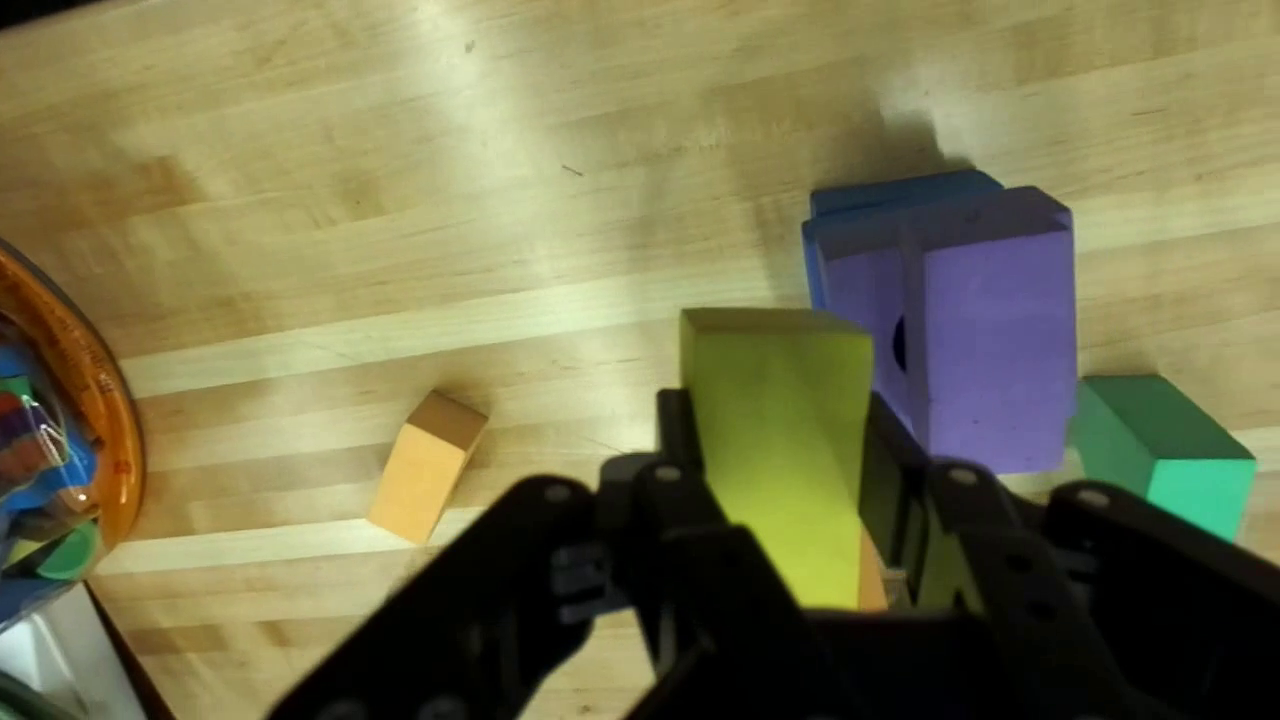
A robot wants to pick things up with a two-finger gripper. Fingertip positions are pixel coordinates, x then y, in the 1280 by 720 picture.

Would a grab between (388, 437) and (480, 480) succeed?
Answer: Yes

